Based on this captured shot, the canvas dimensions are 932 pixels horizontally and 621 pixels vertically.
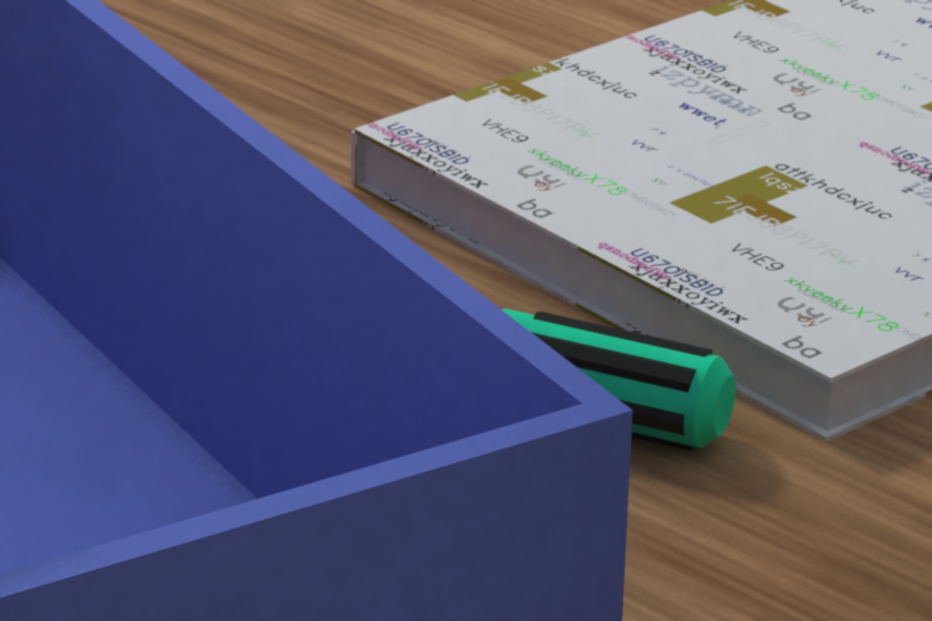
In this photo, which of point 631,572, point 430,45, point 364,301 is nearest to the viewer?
point 364,301

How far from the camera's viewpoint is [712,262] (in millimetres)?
699

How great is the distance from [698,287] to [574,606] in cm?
16.7

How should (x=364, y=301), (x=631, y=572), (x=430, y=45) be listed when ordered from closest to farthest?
(x=364, y=301) → (x=631, y=572) → (x=430, y=45)

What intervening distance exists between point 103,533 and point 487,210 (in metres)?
0.140

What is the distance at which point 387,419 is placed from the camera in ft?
1.908

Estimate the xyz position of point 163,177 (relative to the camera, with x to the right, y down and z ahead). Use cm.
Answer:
(-5.6, -2.5, 63.8)

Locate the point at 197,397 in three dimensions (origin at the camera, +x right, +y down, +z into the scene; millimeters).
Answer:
(-51, 16, 648)

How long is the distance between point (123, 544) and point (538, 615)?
7.5cm

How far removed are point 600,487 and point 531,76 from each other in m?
0.267

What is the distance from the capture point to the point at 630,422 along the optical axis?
1.715ft

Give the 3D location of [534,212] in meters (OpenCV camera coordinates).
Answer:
(0.014, -0.020, 0.718)

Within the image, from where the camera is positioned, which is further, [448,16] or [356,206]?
[448,16]

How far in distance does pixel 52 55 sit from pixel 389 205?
0.350 ft

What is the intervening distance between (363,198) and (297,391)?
15.0 centimetres

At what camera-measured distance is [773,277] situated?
0.694 m

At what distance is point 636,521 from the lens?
637mm

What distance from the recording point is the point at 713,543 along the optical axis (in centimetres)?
63.0

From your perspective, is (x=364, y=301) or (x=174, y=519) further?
(x=174, y=519)

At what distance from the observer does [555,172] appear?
735mm

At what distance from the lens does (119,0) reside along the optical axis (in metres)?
0.849

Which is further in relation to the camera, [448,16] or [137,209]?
[448,16]

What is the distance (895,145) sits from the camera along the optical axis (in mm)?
751
